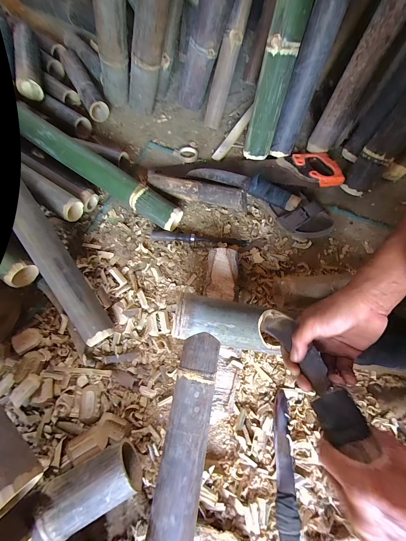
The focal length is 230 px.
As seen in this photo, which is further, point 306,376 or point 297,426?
point 297,426

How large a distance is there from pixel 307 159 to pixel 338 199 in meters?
0.13

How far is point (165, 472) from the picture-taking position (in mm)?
321

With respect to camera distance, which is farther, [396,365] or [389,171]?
[389,171]

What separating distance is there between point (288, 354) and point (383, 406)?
27.5 centimetres

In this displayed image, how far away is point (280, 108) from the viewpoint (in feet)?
1.81

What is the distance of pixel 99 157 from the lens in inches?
21.72

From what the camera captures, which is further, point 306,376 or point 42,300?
point 42,300

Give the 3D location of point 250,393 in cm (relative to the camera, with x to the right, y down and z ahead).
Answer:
(9.6, 24.7, 46.0)

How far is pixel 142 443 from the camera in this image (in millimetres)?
426

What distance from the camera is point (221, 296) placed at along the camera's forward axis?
47.1 cm

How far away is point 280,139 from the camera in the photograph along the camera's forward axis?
597 millimetres

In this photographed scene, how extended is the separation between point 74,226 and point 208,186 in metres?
0.36

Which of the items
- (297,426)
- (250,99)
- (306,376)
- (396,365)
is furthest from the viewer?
(250,99)

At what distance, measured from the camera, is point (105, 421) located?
42.9 centimetres

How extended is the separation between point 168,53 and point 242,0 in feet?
0.69

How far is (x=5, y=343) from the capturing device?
0.48 m

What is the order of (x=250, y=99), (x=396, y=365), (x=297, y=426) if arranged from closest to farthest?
1. (x=396, y=365)
2. (x=297, y=426)
3. (x=250, y=99)

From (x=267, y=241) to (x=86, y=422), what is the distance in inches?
21.40

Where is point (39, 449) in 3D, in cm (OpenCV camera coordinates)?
(-30.4, 33.2, 42.3)

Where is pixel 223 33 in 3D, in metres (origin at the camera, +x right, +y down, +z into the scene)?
(0.051, -0.585, 0.561)

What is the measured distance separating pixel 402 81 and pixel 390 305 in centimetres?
52.3

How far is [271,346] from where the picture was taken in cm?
39.4
